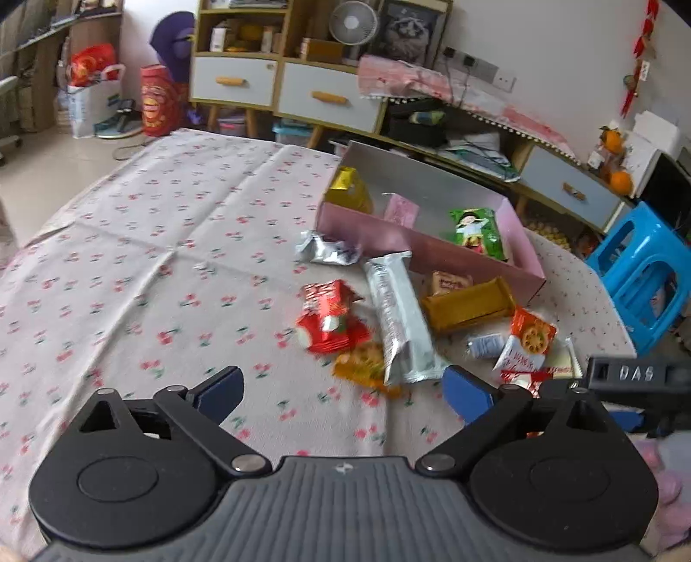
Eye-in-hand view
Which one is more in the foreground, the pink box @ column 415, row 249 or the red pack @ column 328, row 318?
The red pack
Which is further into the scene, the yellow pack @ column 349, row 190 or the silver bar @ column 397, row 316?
The yellow pack
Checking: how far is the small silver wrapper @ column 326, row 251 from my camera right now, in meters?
0.283m
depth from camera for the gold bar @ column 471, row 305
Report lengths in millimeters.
258mm
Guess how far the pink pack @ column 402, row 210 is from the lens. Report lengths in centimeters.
33.3cm
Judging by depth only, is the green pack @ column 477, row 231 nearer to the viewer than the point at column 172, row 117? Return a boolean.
True
